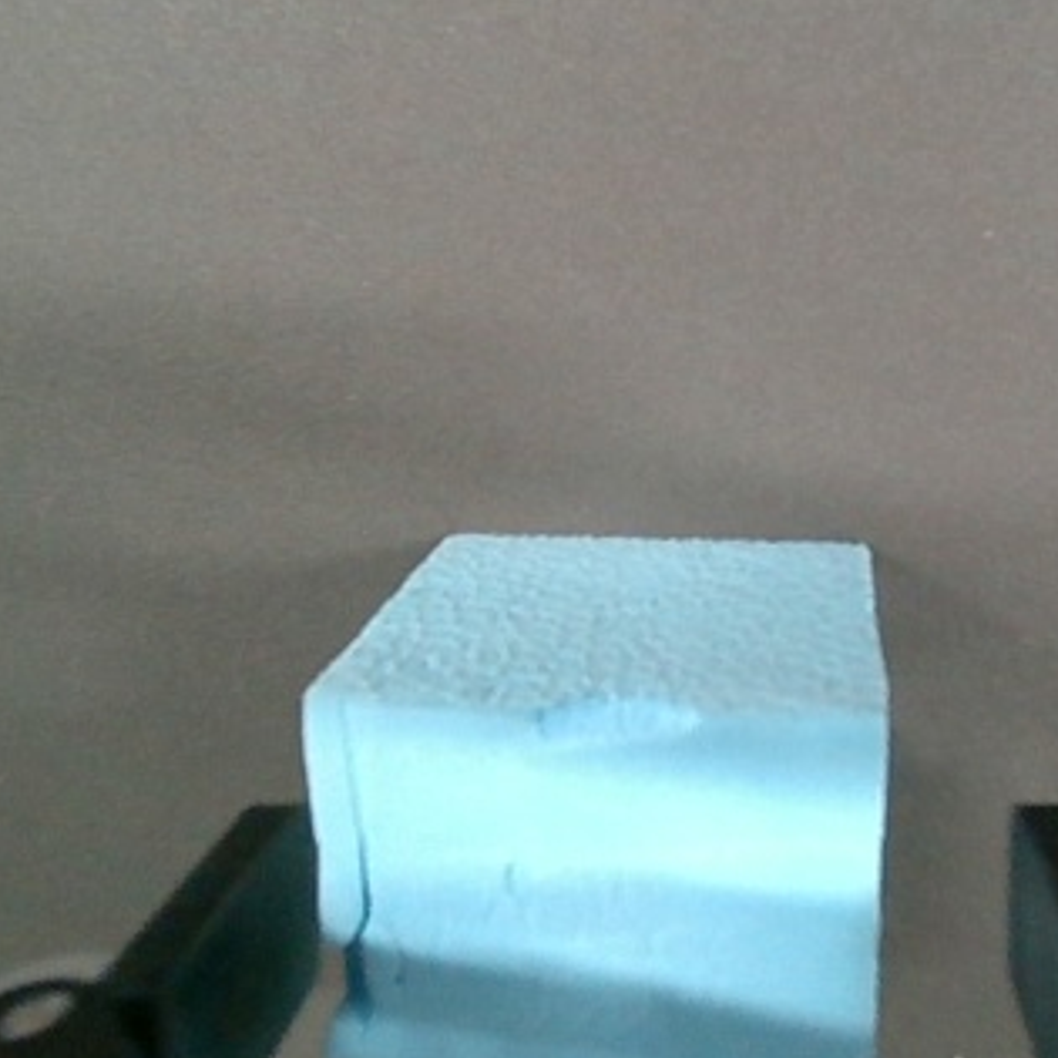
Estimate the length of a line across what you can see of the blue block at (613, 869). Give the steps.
Real size ≈ 5.4 cm
Endpoints: (320, 869), (878, 869)
Size in the image = 878 - 320 = 558 px
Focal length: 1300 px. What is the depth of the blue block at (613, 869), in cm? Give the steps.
Distance from the camera = focal length * real size / size in the image = 1300 * 5.4 / 558 = 12.6 cm
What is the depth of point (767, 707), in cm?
12.4
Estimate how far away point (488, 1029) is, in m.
0.13
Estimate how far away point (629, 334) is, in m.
0.17
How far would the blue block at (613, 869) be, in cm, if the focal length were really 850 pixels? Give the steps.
Distance from the camera = focal length * real size / size in the image = 850 * 5.4 / 558 = 8.2 cm
